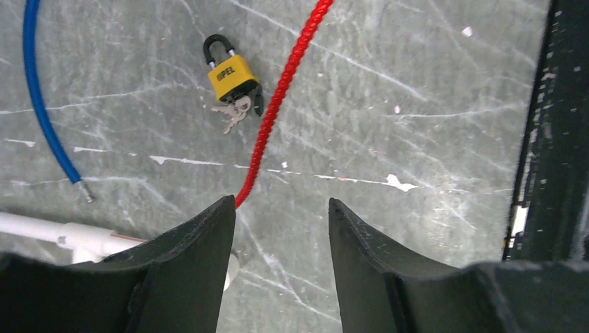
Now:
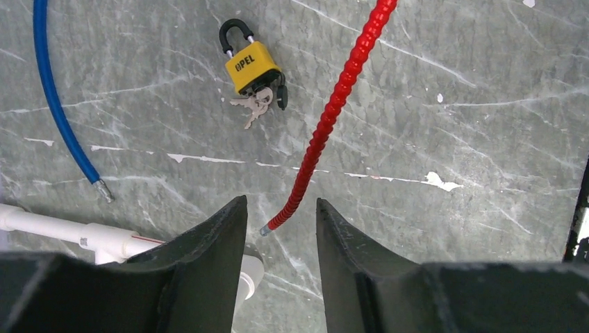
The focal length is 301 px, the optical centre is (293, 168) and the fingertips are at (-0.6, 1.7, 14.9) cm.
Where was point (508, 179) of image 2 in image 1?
[455, 181]
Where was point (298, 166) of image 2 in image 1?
[272, 168]
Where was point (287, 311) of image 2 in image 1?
[261, 306]
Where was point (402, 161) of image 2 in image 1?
[365, 164]
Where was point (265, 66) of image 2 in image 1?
[244, 77]
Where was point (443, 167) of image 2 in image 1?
[401, 170]
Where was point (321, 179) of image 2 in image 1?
[293, 180]
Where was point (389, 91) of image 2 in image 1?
[353, 102]
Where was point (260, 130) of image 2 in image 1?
[238, 135]
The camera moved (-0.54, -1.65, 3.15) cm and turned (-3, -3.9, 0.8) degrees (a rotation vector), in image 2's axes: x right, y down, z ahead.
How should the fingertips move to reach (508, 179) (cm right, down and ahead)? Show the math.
Match in image 1: (455, 181)
Lens distortion: small
Without the rotation = (455, 181) rotated by (3, 3.9, -0.8) degrees = (482, 163)
Disparity in x = 482 − 508 = -26 px
Pixels from centre = 482 − 293 = 189 px
Depth = (focal length × move right − pixels from centre × move ahead) / disparity = (301 × (-0.54) − 189 × 3.15) / (-26) = (-162.54 − 595.35) / (-26) = -757.89 / (-26) = 29.1 cm
Right of the camera ≈ 21.0 cm
Down from the camera ≈ 1.1 cm
From the fingertips = (right, down, depth) − fingertips = (21.0, 1.1, 29.1) − (-0.6, 1.7, 14.9) = (21.6, -0.6, 14.2) cm
Between the fingers? no
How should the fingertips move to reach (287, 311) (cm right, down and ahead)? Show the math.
Match in image 1: (261, 306)
Lens distortion: small
Without the rotation = (261, 306) rotated by (3, 3.9, -0.8) degrees = (284, 287)
Disparity in y = 287 − 311 = -24 px
Pixels from centre = 287 − 168 = 119 px
Depth = (focal length × move down − pixels from centre × move ahead) / disparity = (301 × (-1.65) − 119 × 3.15) / (-24) = (-496.65 − 374.85) / (-24) = -871.5 / (-24) = 36.3 cm
Right of the camera ≈ -0.7 cm
Down from the camera ≈ 17.4 cm
From the fingertips = (right, down, depth) − fingertips = (-0.7, 17.4, 36.3) − (-0.6, 1.7, 14.9) = (-0.1, 15.7, 21.4) cm
Between the fingers? no
